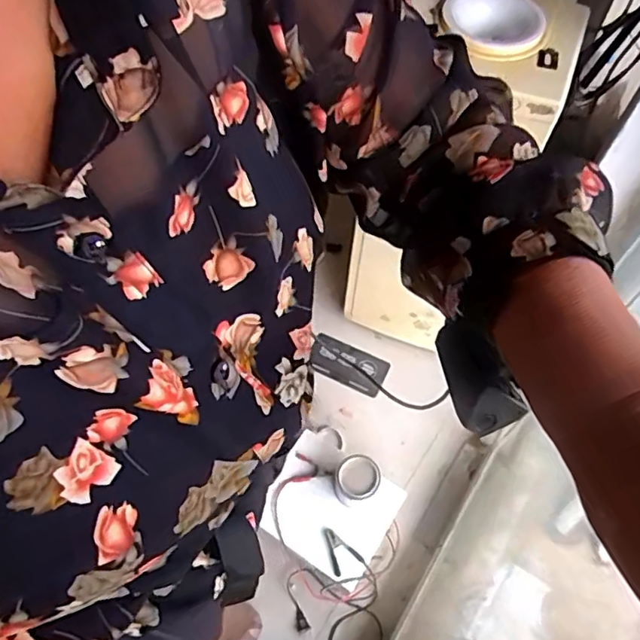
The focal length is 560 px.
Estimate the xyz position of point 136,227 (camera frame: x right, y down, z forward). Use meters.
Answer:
(-0.070, -0.035, 0.213)

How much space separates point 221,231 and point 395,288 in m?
1.262

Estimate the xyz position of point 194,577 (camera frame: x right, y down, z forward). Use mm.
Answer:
(-96, 197, 429)

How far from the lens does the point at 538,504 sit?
4.603 ft

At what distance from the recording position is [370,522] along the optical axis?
4.022 ft

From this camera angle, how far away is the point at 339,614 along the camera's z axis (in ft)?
4.148

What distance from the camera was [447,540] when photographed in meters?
1.347

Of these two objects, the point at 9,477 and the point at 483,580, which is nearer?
the point at 9,477

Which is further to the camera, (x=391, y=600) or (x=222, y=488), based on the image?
(x=391, y=600)

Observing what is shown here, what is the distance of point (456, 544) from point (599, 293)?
1250mm

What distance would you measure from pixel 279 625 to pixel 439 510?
0.466 meters

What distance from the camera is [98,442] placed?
0.720 feet

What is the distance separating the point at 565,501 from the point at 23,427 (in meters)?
1.448

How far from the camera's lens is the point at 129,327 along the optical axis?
0.223m

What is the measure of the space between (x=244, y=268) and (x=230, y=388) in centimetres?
5.8

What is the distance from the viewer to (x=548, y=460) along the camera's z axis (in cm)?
144.4

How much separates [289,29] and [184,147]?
81 mm

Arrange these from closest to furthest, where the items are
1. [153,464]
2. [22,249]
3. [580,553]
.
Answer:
[22,249] < [153,464] < [580,553]

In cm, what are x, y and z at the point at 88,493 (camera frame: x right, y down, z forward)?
(-9.0, 6.7, 21.7)

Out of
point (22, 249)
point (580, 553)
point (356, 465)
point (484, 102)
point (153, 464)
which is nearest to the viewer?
point (22, 249)

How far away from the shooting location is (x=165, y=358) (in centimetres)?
23.5

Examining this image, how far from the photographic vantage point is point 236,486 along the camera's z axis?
0.291 m

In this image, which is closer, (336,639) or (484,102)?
(484,102)
